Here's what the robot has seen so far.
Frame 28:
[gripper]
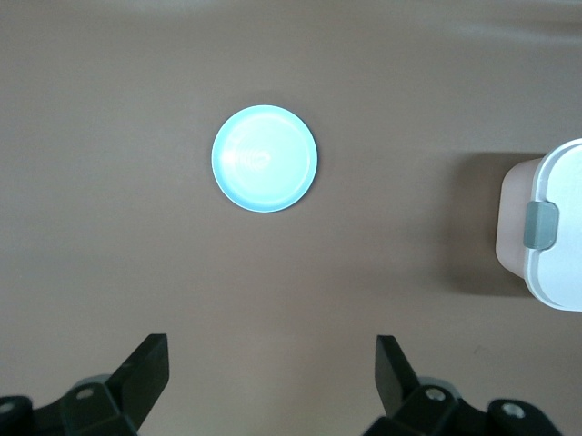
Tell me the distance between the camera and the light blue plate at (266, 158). 0.627 metres
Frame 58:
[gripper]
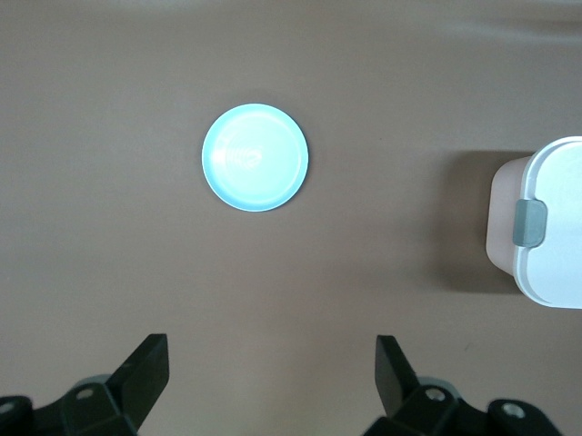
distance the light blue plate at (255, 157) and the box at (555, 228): 0.465 metres
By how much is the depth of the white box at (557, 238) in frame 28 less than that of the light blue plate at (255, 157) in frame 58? 0.150 metres
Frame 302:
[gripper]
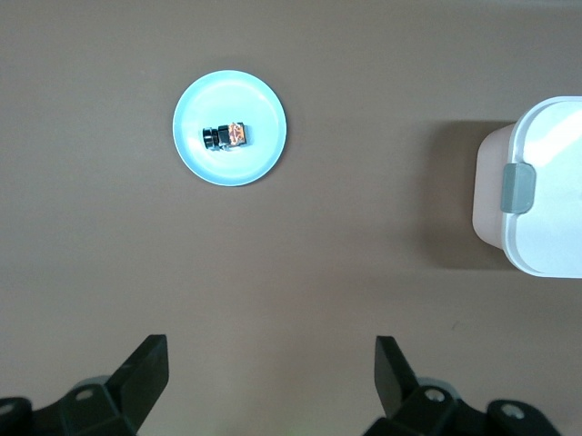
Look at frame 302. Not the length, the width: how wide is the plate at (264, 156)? 0.186 metres
